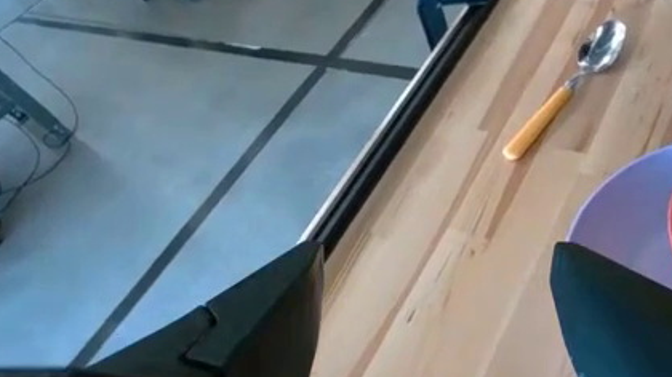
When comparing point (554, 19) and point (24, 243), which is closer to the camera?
point (554, 19)

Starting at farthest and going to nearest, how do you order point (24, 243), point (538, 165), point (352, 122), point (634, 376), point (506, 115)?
point (24, 243) → point (352, 122) → point (506, 115) → point (538, 165) → point (634, 376)

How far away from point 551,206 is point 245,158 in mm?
1807

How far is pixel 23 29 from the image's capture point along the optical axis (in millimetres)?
4228

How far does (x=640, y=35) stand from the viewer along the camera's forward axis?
0.504m

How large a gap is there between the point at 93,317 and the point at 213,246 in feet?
1.611

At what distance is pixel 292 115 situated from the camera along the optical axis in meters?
2.194

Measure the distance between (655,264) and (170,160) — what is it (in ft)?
7.343

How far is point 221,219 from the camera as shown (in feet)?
6.485

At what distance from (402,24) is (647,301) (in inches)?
92.54

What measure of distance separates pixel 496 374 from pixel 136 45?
335.6cm

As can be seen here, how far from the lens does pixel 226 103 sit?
8.116 ft

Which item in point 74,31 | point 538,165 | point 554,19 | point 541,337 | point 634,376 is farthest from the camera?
point 74,31

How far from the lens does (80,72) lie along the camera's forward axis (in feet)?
10.968

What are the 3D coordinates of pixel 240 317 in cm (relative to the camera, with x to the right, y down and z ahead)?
(-1.3, 1.7, 7.2)

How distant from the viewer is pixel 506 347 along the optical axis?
375 mm

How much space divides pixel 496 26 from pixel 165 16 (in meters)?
3.172

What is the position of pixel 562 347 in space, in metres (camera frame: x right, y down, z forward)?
(0.163, 0.115, 0.357)

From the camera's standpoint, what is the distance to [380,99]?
2.020m

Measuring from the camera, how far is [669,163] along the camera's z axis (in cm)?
37.2

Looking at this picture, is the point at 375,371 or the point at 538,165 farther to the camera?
the point at 538,165

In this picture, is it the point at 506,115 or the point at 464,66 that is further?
the point at 464,66

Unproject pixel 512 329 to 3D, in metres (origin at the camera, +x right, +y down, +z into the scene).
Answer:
(0.134, 0.108, 0.381)
